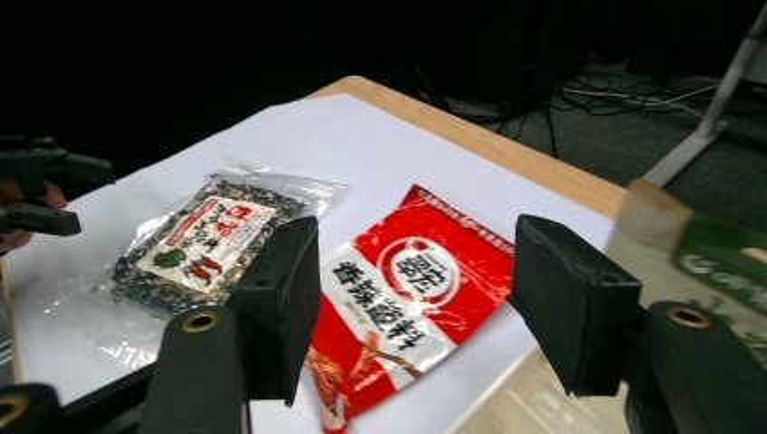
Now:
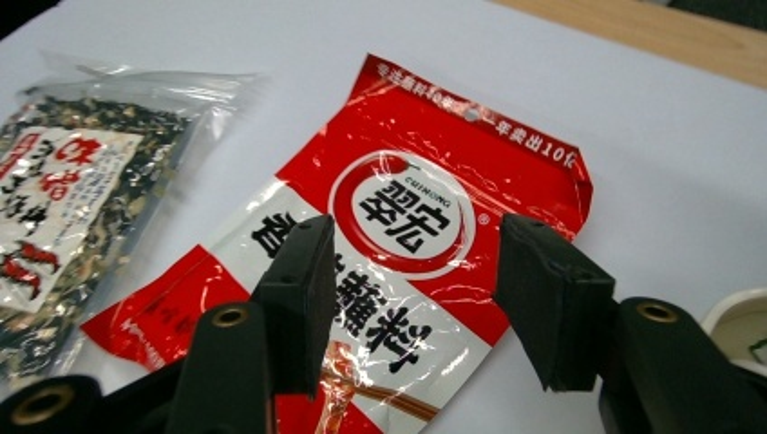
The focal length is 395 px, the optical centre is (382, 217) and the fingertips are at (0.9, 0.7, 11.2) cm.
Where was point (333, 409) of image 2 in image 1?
[365, 360]
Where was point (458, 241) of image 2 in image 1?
[448, 290]
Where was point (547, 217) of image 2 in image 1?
[499, 283]
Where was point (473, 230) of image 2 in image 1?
[458, 285]
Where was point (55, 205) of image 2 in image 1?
[223, 239]
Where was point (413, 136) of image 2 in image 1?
[432, 231]
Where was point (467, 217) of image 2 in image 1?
[455, 278]
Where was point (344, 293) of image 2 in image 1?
[379, 309]
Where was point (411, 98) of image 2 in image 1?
[434, 211]
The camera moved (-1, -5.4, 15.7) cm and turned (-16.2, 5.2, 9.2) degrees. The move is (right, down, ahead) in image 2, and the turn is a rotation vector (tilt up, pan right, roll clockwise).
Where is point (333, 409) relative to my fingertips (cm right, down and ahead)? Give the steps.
Same point in image 1: (365, 360)
Lens distortion: small
Corrected for the turn = (365, 360) rotated by (16.2, -5.2, -9.2) degrees = (344, 247)
Shift in y = 247 - 409 = -162 px
Pixels from centre = 247 - 217 = 30 px
Depth = (focal length × move down - pixels from centre × move ahead) / shift = (395 × (-5.4) - 30 × 15.7) / (-162) = (-2133 - 471) / (-162) = -2604 / (-162) = 16.1 cm
Right of the camera = (x - centre x) × depth / focal length = (333 - 382) × 16.1 / 395 = -2.0 cm
Down from the camera = (y - centre y) × depth / focal length = (409 - 217) × 16.1 / 395 = 7.8 cm
From the fingertips = (right, down, depth) - fingertips = (-2.0, 7.8, 16.1) - (0.9, 0.7, 11.2) = (-2.9, 7.1, 4.9) cm
Between the fingers? no
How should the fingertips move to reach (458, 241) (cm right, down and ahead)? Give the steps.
Same point in image 1: (448, 290)
Lens distortion: small
Corrected for the turn = (448, 290) rotated by (16.2, -5.2, -9.2) degrees = (413, 169)
Shift in y = 169 - 241 = -72 px
Pixels from centre = 169 - 217 = -48 px
Depth = (focal length × move down - pixels from centre × move ahead) / shift = (395 × (-5.4) - (-48) × 15.7) / (-72) = (-2133 - (-753.6)) / (-72) = -1379.4 / (-72) = 19.2 cm
Right of the camera = (x - centre x) × depth / focal length = (458 - 382) × 19.2 / 395 = 3.7 cm
Down from the camera = (y - centre y) × depth / focal length = (241 - 217) × 19.2 / 395 = 1.2 cm
From the fingertips = (right, down, depth) - fingertips = (3.7, 1.2, 19.2) - (0.9, 0.7, 11.2) = (2.8, 0.5, 8.0) cm
Between the fingers? no
